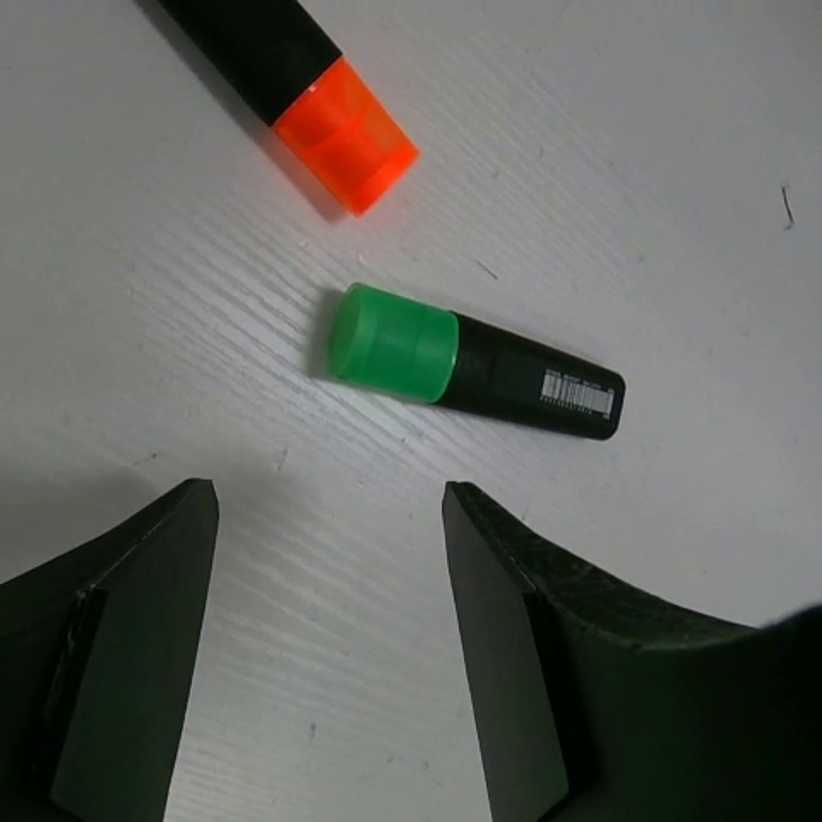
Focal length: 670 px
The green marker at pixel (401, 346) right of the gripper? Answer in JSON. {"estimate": true}
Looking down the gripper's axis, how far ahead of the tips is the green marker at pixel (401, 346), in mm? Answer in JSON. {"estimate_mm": 46}
